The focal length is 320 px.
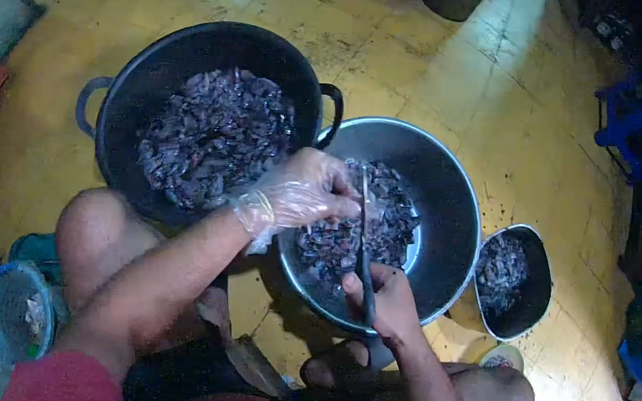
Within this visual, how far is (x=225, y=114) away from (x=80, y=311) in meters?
0.498

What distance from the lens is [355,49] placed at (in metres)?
0.919

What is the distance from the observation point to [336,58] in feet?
2.974

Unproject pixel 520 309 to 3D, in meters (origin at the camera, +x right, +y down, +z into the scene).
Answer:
(0.565, 0.277, 0.724)

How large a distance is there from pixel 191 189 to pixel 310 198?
327 millimetres

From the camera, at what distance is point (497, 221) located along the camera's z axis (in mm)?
838

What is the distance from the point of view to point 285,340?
2.301 ft

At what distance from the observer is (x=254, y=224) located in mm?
309

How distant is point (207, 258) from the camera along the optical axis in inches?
11.90

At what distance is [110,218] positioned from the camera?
1.024 feet

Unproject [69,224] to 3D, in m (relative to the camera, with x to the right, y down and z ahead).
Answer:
(-0.304, 0.023, 0.302)

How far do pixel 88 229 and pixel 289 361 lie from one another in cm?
56.6

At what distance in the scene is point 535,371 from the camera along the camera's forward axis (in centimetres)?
75.3

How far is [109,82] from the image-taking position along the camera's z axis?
1.620 feet

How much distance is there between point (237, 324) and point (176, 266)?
0.490 metres

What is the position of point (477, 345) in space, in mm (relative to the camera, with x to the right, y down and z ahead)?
(455, 386, 756)
